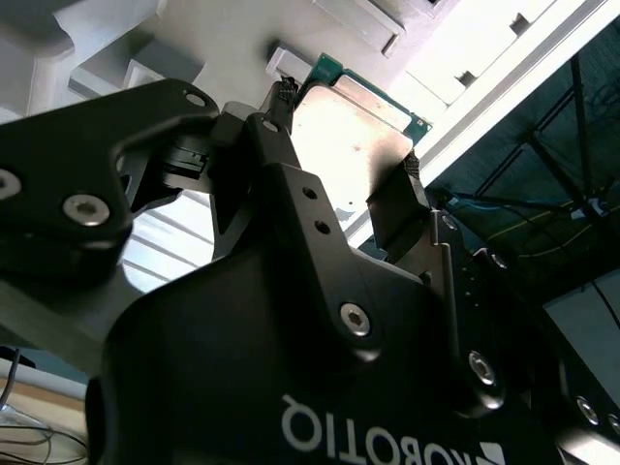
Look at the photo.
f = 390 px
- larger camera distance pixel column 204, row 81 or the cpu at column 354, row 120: Pixel column 204, row 81
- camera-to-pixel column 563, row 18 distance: 22.5 cm
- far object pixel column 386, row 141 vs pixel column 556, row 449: Pixel column 386, row 141
